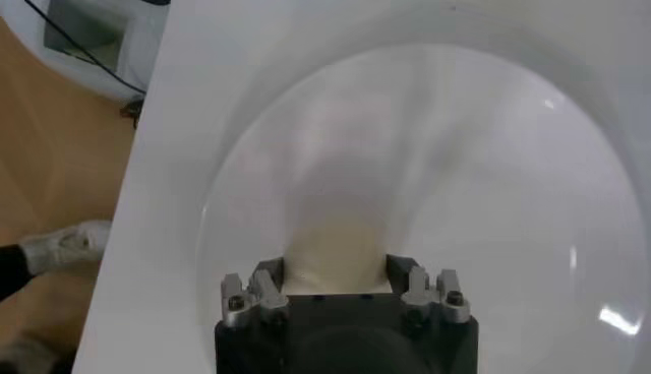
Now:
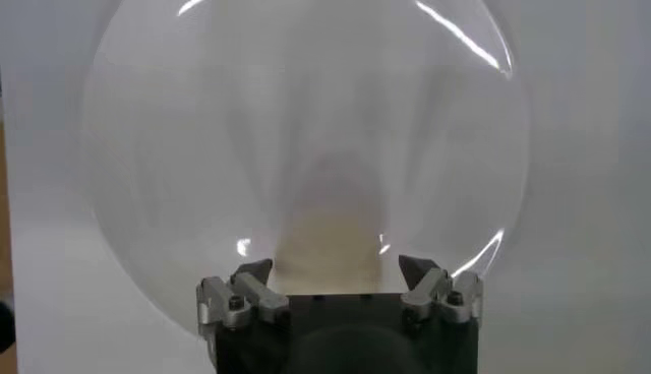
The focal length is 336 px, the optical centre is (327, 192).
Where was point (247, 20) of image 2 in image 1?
[394, 129]
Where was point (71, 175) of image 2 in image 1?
[175, 227]
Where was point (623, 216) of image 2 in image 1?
out of view
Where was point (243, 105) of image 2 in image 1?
[364, 209]
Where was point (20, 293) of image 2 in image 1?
[92, 326]
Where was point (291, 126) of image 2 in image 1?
[404, 242]
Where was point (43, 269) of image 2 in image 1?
[120, 310]
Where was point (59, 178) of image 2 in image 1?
[163, 226]
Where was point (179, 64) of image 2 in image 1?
[316, 154]
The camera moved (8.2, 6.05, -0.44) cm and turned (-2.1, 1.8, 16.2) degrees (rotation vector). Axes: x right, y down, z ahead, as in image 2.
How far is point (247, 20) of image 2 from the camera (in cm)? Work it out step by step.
In image 1: (394, 129)
Lens distortion: small
Without the rotation = (394, 129) rotated by (2.1, -1.8, -16.2) degrees = (362, 102)
Parallax in x = 362 - 247 = 115 px
Pixels from centre = 362 - 327 = 35 px
Depth = (focal length * move right - pixels from centre * move ahead) / parallax = (336 * 8.2 - 35 * (-0.44)) / 115 = (2755.2 - (-15.4)) / 115 = 2770.6 / 115 = 24.1 cm
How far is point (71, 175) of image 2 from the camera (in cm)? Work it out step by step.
In image 1: (175, 227)
Lens distortion: small
Without the rotation = (175, 227) rotated by (2.1, -1.8, -16.2) degrees = (177, 258)
Parallax in x = 177 - 71 = 106 px
Pixels from centre = 177 - 327 = -150 px
Depth = (focal length * move right - pixels from centre * move ahead) / parallax = (336 * 8.2 - (-150) * (-0.44)) / 106 = (2755.2 - 66) / 106 = 2689.2 / 106 = 25.4 cm
